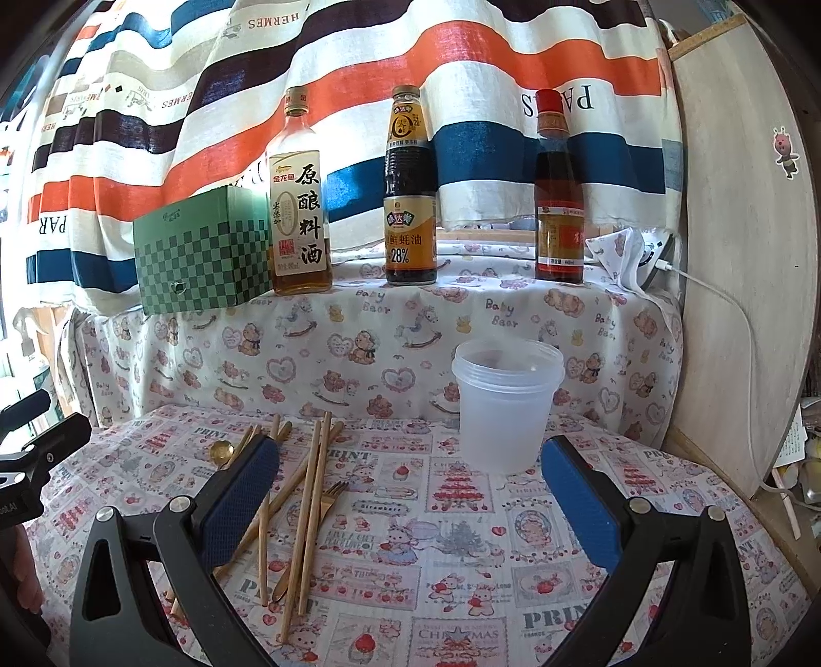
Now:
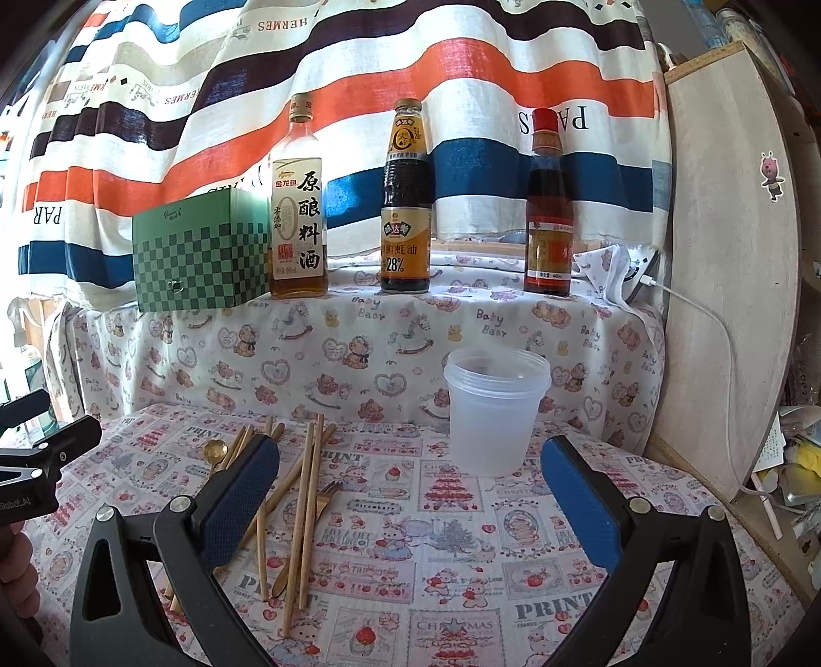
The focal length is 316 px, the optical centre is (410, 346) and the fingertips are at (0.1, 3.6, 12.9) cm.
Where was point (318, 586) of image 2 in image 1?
[319, 591]
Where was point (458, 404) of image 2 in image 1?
[468, 399]
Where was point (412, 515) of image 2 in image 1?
[419, 516]
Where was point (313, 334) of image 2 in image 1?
[318, 330]
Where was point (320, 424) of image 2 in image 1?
[327, 422]
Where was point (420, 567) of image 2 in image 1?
[425, 571]
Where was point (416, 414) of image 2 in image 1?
[427, 410]
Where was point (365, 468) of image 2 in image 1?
[373, 467]
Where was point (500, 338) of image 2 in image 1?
[511, 329]
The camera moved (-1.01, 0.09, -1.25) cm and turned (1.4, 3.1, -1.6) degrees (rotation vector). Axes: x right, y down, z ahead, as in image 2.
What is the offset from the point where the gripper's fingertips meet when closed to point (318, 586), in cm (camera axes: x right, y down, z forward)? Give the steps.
Same point in image 1: (319, 591)
Lens distortion: too large to triangulate
Estimated depth ~ 15.2 cm
Right of the camera ~ -5.9 cm
Down from the camera ~ 15.4 cm
Offset = (right, down, depth) - fingertips = (-5.9, 15.4, 15.2) - (0.1, 3.6, 12.9) = (-6.0, 11.8, 2.3) cm
Between the fingers? no
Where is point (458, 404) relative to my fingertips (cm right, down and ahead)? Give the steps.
Same point in image 1: (468, 399)
Lens distortion: small
Corrected for the turn = (468, 399) rotated by (-1.4, -3.1, 1.6) degrees = (449, 408)
Disparity in x = 449 - 458 = -9 px, too small to triangulate
Estimated depth ~ 26.6 cm
Right of the camera = (x - centre x) * depth / focal length = (458 - 410) * 26.6 / 316 = 4.0 cm
Down from the camera = (y - centre y) * depth / focal length = (404 - 346) * 26.6 / 316 = 4.9 cm
Offset = (right, down, depth) - fingertips = (4.0, 4.9, 26.6) - (0.1, 3.6, 12.9) = (3.9, 1.3, 13.7) cm
Between the fingers? no
